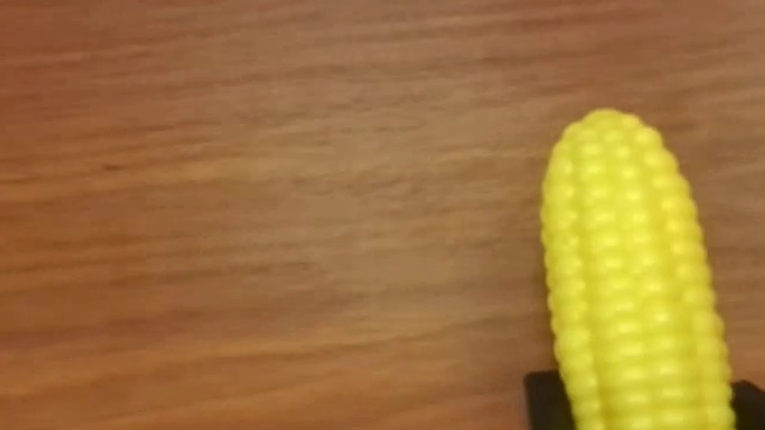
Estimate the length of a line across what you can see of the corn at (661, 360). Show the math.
Actual size ≈ 3.1 cm
Endpoints: (560, 375), (728, 351)
Size in pixels = √((728 - 560)² + (375 - 351)²) = 170 px
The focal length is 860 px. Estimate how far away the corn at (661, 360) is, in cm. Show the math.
Depth = focal length × actual size / size in pixels = 860 × 3.1 / 170 = 15.7 cm
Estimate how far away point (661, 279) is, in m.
0.16
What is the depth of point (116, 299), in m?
0.20
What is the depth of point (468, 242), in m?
0.20
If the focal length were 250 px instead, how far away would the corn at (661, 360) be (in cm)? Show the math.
Depth = focal length × actual size / size in pixels = 250 × 3.1 / 170 = 4.6 cm
